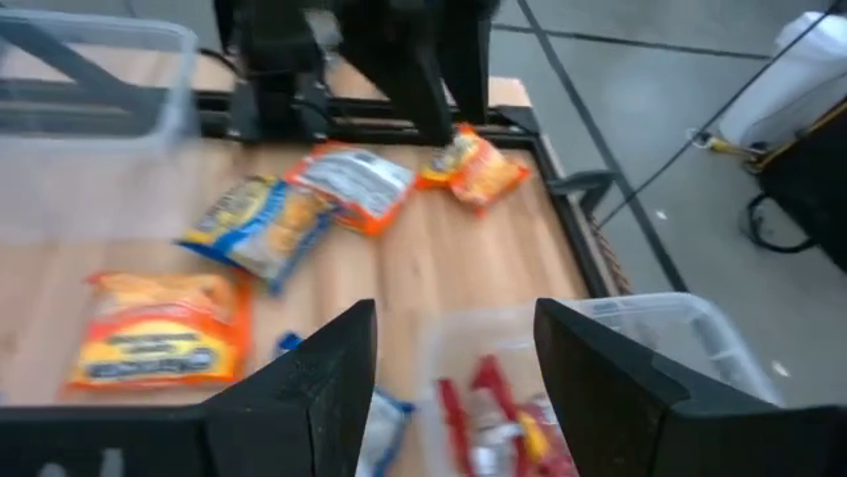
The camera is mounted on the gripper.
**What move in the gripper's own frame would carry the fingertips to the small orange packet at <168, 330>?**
Left 226 millimetres; down 145 millimetres; forward 220 millimetres

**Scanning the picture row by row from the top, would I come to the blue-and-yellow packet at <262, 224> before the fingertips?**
Yes

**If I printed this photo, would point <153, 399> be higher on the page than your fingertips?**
No

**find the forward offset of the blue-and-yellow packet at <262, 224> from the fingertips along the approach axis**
312 millimetres

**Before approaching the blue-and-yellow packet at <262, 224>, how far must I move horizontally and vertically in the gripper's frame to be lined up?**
Left 168 millimetres; down 80 millimetres

